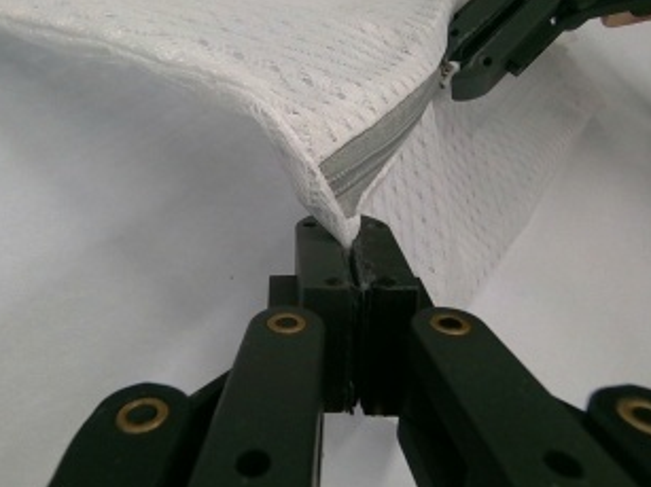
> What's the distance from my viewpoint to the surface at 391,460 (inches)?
5 inches.
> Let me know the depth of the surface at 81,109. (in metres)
0.13 metres.
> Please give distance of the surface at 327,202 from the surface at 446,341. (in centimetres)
4 centimetres.
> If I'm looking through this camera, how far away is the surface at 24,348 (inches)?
4 inches.
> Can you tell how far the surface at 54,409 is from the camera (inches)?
4 inches.
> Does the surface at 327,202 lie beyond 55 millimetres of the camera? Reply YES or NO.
YES.
